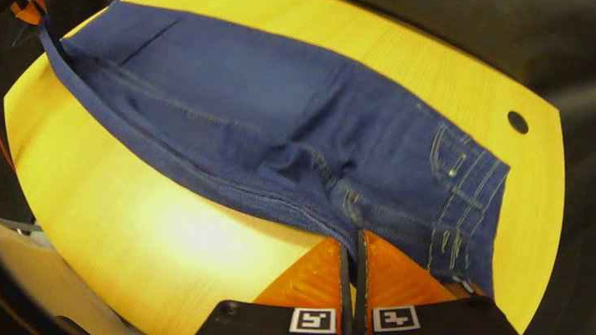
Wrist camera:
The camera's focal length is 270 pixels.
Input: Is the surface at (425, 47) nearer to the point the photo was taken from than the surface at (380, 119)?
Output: Nope
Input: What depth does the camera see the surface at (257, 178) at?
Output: 270 millimeters
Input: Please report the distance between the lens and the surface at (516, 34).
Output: 290 millimeters
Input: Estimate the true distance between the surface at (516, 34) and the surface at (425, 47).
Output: 189 millimeters
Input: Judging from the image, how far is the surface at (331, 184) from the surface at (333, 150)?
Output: 46 millimeters
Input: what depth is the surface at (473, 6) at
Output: 296 millimeters
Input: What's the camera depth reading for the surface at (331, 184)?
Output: 267 millimeters
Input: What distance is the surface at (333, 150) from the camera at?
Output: 287 millimeters
